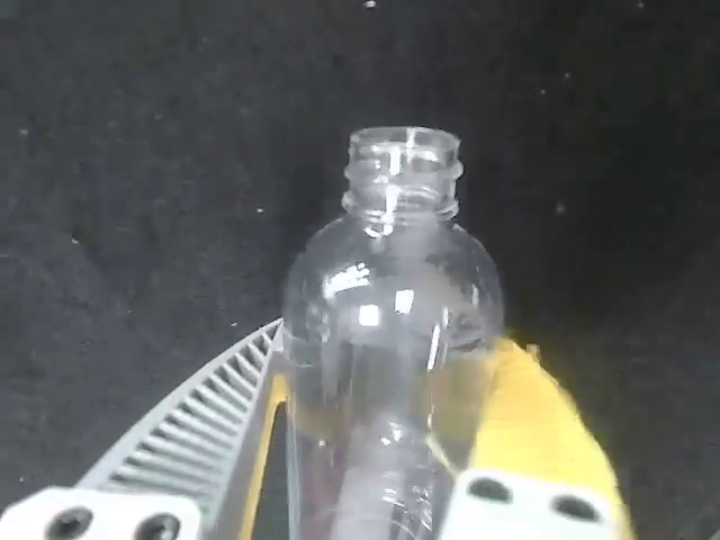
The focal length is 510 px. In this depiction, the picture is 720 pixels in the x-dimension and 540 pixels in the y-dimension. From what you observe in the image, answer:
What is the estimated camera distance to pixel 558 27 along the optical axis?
0.097 metres

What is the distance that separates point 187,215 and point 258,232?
0.017m

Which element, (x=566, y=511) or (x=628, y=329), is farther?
(x=628, y=329)

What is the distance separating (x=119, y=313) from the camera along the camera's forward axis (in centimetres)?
13.2

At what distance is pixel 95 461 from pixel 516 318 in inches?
5.08

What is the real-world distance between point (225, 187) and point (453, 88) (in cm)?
5.4

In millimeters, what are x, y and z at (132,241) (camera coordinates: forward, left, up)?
(123, 52, 5)

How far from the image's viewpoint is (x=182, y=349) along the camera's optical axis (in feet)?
0.443

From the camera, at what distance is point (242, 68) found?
105mm

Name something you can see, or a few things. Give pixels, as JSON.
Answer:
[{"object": "uncapped bottle", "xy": [394, 271]}]

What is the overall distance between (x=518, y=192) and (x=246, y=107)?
0.200ft

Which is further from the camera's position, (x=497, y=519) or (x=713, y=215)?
(x=713, y=215)

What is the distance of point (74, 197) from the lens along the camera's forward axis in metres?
0.120

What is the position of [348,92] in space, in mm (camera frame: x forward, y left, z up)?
(105, 0, 35)

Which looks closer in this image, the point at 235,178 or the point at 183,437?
the point at 183,437

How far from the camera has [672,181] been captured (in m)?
0.107

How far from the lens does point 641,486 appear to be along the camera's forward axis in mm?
138

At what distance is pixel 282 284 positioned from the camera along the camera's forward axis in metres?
0.126
